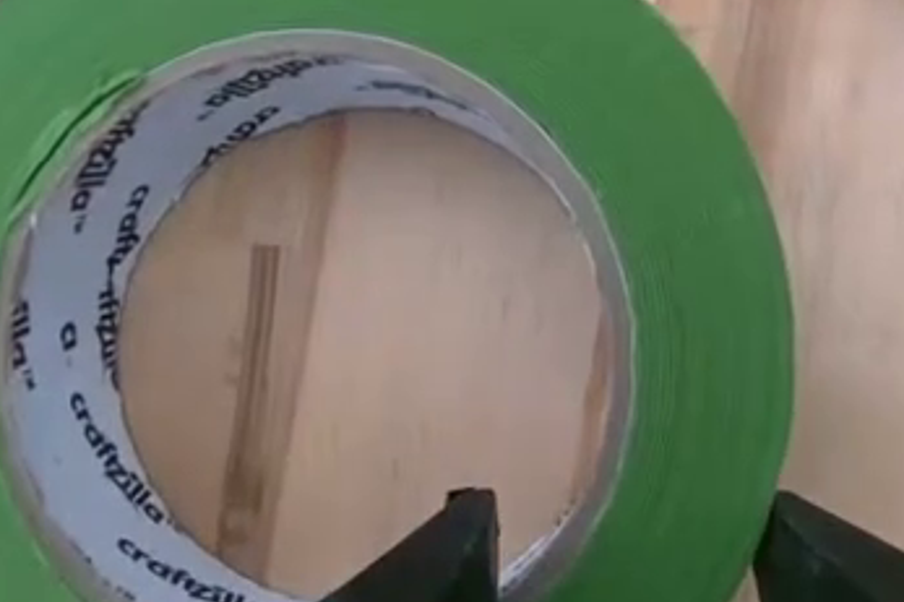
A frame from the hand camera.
**Please report the distance between the lens and the bright green tape roll @ 707,303.**
That's 0.10 m.

**Which way should you move, and how far in each direction, so you point directly at the bright green tape roll @ 707,303?**
Jog 0.01 m right and 0.03 m up.

